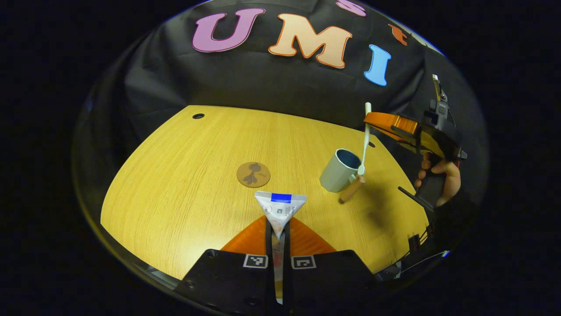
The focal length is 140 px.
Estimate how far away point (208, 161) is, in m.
0.352
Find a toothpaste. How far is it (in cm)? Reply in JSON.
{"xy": [281, 205], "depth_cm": 12.8}
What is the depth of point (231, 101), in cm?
58.0
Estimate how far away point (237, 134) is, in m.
0.474
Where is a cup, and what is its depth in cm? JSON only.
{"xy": [338, 177], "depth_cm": 31.1}
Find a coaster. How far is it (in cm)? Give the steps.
Location: (254, 174)
Edge pixels: (236, 174), (270, 174)
Span in the image = 270 − 236 = 34 px
Actual span ≈ 8.5 cm
Depth = focal length × actual span ÷ span in the image = 140 × 8.5 ÷ 34 = 35.0 cm
